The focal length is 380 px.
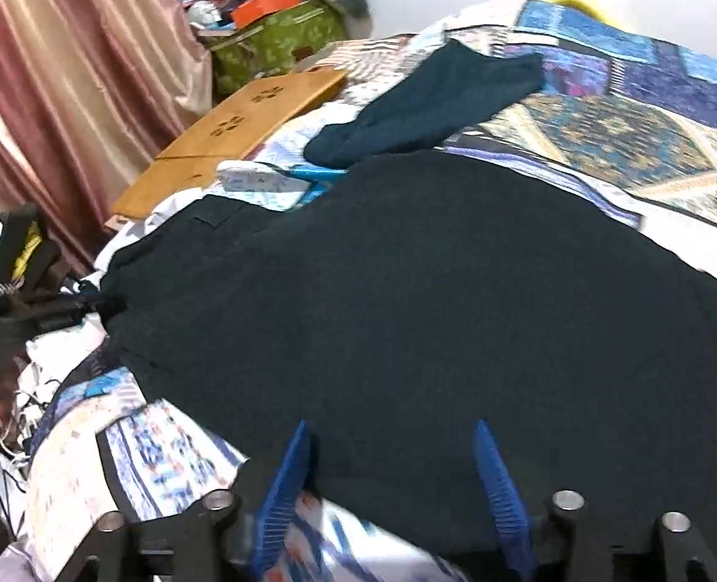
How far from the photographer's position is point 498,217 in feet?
0.623

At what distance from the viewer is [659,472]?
0.294 ft

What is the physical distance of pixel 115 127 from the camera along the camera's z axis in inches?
49.19

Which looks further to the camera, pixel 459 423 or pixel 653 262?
pixel 653 262

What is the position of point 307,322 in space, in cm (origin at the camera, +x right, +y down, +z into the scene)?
(-2.3, 1.4, 17.3)

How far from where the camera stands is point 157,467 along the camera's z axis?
0.124 m

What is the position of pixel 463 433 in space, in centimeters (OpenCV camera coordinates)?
(3.5, 4.8, 12.0)

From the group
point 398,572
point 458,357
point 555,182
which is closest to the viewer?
point 398,572

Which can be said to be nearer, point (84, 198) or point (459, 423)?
point (459, 423)

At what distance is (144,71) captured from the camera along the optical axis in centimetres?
127.3

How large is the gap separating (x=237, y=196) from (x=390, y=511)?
43.5cm

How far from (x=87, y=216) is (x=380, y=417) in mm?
1644

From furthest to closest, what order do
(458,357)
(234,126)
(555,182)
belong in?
(234,126) > (555,182) > (458,357)

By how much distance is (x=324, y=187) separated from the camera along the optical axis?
1.433ft

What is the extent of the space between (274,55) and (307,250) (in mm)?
1471

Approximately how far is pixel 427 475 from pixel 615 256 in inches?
5.49

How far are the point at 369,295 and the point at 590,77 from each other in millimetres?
535

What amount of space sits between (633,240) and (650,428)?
108mm

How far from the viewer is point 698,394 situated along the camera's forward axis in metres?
0.103

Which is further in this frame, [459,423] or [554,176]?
[554,176]

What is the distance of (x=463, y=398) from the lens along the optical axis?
129 millimetres

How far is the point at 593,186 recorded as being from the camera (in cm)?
24.2

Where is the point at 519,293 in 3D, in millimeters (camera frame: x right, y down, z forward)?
(69, 0, 156)
